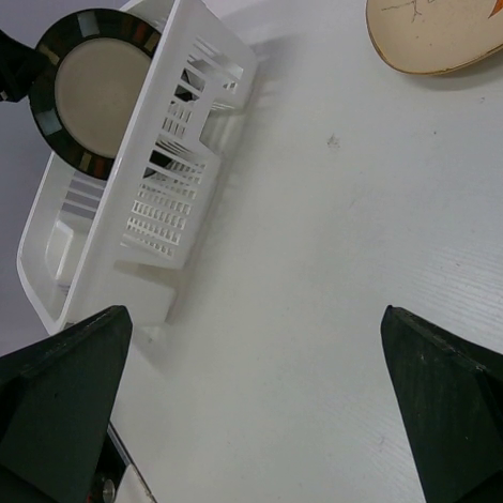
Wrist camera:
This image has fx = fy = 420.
### Is 20 centimeters more than the distance from the fingertips to the dish rack at (96,240)? (yes/no)
no

### Is 20 centimeters more than the distance from the fingertips to the beige plate at (420,36)? (yes/no)
no

